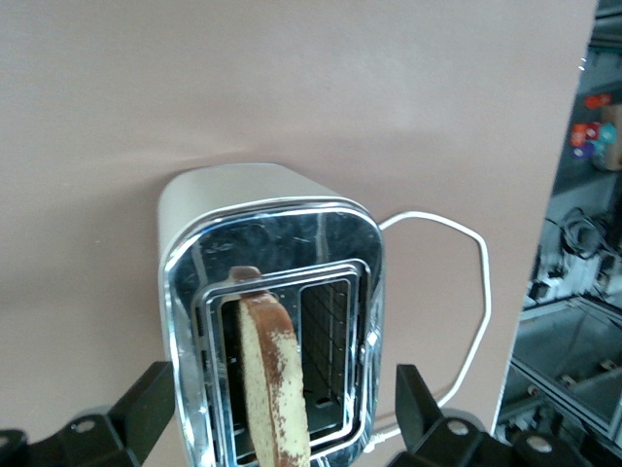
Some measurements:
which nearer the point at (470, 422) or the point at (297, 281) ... point at (470, 422)
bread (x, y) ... (271, 379)
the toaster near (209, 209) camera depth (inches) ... 8.7
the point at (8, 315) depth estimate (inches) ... 13.7
